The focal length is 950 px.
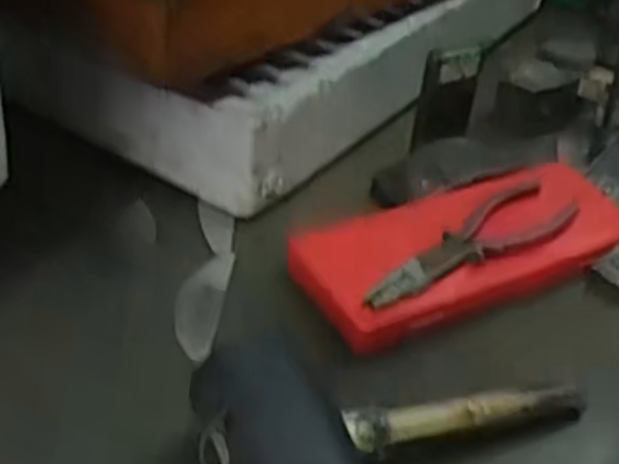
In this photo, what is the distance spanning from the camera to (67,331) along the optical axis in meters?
0.60

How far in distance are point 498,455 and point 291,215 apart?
24.3cm

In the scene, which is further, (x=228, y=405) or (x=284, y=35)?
(x=284, y=35)

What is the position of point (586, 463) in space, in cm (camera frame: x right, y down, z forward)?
(16.1, 13.4, 55.5)

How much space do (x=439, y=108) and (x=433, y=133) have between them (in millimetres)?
22

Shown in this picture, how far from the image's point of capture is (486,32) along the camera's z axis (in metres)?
1.00

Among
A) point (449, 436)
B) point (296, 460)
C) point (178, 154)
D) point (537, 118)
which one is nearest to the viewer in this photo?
point (296, 460)

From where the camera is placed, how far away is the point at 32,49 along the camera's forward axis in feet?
2.37

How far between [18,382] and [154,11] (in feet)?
0.79

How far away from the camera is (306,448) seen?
464mm

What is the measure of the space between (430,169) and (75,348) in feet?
1.05

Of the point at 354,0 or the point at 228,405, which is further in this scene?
the point at 354,0

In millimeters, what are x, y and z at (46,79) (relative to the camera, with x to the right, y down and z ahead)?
(-206, -119, 741)

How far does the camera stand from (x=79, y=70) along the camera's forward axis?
0.71 metres

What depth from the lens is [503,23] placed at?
3.299ft

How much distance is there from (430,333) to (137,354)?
0.19 m

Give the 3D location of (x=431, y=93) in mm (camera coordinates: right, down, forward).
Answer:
(93, -106, 721)

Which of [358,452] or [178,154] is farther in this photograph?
[178,154]

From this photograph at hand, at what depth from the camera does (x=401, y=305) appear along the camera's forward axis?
60.8 centimetres

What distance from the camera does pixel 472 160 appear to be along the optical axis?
2.620ft

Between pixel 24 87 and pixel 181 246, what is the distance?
7.98 inches

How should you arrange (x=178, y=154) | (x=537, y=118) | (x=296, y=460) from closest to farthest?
(x=296, y=460)
(x=178, y=154)
(x=537, y=118)

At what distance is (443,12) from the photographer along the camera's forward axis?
0.87 meters
